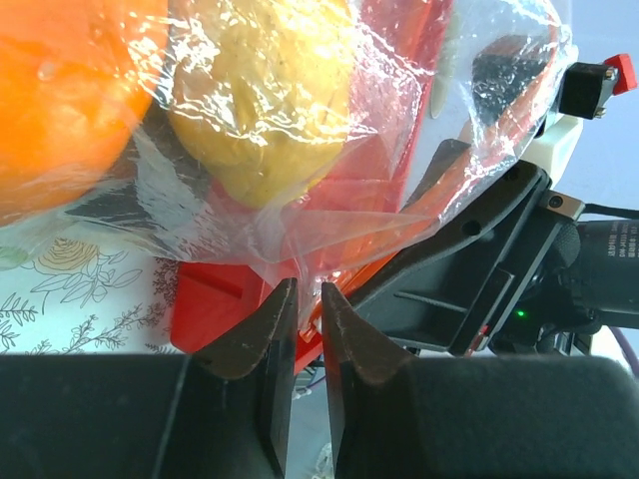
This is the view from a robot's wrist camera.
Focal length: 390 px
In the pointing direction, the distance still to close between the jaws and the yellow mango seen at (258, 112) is one centimetre.
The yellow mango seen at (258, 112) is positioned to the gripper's left.
